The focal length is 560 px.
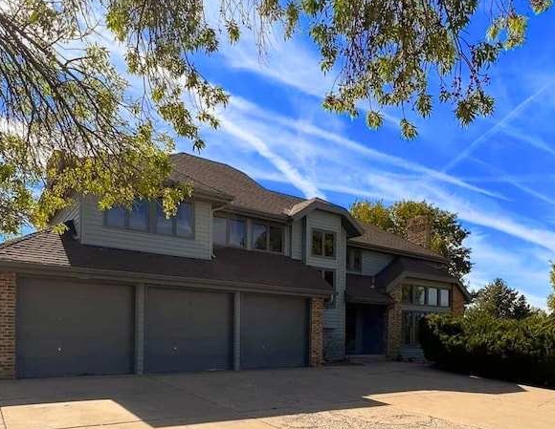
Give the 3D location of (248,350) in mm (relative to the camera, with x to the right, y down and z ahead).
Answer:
(-864, 4030, 16800)

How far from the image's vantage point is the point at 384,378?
15675 mm

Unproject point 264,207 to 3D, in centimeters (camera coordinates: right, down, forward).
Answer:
(-45, -23, 1982)

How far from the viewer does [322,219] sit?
21.5 metres

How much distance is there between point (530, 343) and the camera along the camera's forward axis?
17.1m

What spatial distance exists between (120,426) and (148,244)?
7816mm

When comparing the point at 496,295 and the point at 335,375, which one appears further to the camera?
the point at 496,295

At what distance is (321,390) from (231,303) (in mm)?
4669

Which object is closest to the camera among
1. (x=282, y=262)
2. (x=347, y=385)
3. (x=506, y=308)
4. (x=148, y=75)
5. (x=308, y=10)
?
(x=308, y=10)

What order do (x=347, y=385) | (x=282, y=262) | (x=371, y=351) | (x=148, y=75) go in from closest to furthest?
(x=148, y=75) → (x=347, y=385) → (x=282, y=262) → (x=371, y=351)

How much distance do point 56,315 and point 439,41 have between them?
10913 millimetres

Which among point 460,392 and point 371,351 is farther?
point 371,351

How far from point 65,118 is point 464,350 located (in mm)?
14849

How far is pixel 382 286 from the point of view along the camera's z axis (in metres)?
23.4

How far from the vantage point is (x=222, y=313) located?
53.6ft

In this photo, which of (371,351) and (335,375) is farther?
(371,351)

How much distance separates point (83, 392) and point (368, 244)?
15355 mm

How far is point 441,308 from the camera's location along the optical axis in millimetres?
25831

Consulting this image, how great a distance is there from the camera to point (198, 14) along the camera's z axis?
7.12 m

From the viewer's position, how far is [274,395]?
38.2 ft

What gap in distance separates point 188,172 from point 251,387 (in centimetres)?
923

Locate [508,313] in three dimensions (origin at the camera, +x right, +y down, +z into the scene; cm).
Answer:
(1855, 799, 4513)

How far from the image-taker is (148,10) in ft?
22.5
